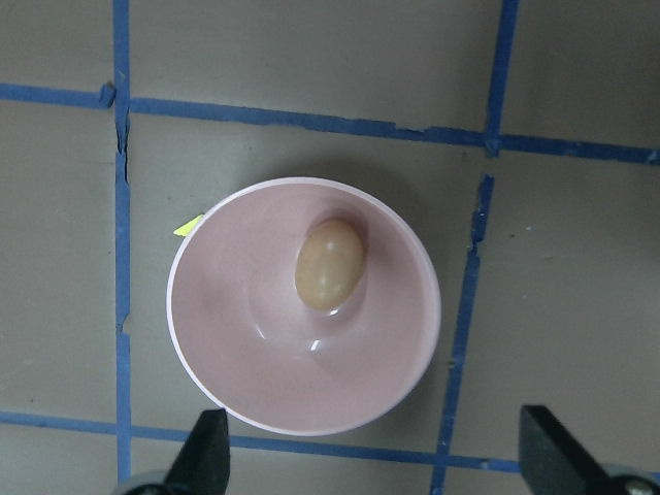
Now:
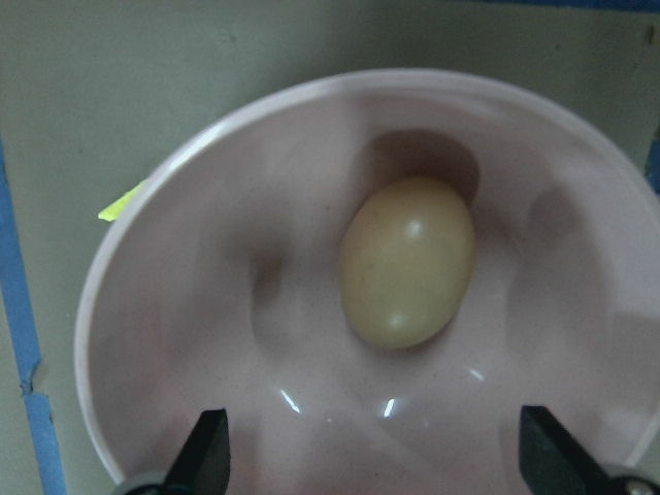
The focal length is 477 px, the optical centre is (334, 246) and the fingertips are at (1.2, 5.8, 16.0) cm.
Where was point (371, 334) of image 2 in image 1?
[309, 302]
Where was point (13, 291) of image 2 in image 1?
[122, 270]
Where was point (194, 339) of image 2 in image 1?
[218, 299]
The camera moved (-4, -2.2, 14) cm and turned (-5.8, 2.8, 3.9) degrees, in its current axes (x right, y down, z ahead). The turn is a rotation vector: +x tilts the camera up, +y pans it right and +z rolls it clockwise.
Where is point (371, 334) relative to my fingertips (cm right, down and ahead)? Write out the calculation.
Match in image 1: (309, 302)
Lens distortion: small
Without the rotation = (309, 302) rotated by (5.8, -2.8, -3.9) degrees = (288, 256)
Parallax in x = 288 - 371 = -83 px
Pixels from centre = 288 - 334 = -46 px
Depth = (focal length · move right - pixels from centre · move ahead) / parallax = (477 · (-4) - (-46) · 14) / (-83) = (-1908 - (-644)) / (-83) = -1264 / (-83) = 15.2 cm
Right of the camera = (x - centre x) · depth / focal length = (371 - 334) · 15.2 / 477 = 1.2 cm
Down from the camera = (y - centre y) · depth / focal length = (334 - 246) · 15.2 / 477 = 2.8 cm
Offset = (right, down, depth) - fingertips = (1.2, 2.8, 15.2) - (1.2, 5.8, 16.0) = (0.0, -3.0, -0.8) cm
Between the fingers? no
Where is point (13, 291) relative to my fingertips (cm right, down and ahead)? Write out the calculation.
Match in image 1: (122, 270)
Lens distortion: small
Without the rotation = (122, 270) rotated by (5.8, -2.8, -3.9) degrees = (94, 237)
Parallax in x = 94 - 13 = 81 px
Pixels from centre = 94 - 334 = -240 px
Depth = (focal length · move right - pixels from centre · move ahead) / parallax = (477 · (-4) - (-240) · 14) / 81 = (-1908 - (-3360)) / 81 = 1452 / 81 = 17.9 cm
Right of the camera = (x - centre x) · depth / focal length = (13 - 334) · 17.9 / 477 = -12.0 cm
Down from the camera = (y - centre y) · depth / focal length = (291 - 246) · 17.9 / 477 = 1.7 cm
Offset = (right, down, depth) - fingertips = (-12.0, 1.7, 17.9) - (1.2, 5.8, 16.0) = (-13.2, -4.1, 1.9) cm
Between the fingers? no
